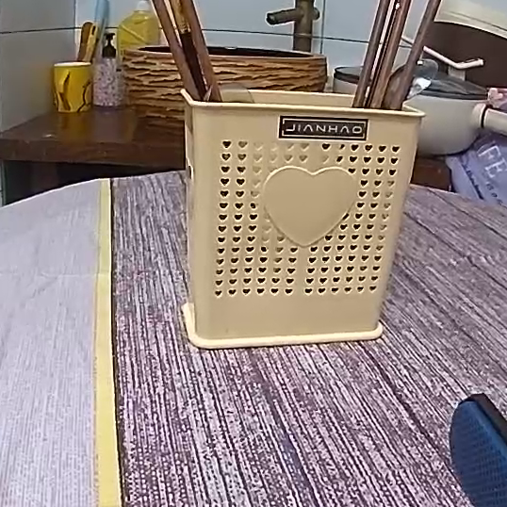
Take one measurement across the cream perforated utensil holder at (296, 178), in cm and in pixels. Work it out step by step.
True span ≈ 13.1 cm
Opposite edges: (188, 218), (399, 220)
Span in pixels = √((399 − 188)² + (220 − 218)²) = 211 px
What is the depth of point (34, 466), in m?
0.251
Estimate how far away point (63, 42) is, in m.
1.243
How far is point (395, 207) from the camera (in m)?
0.346
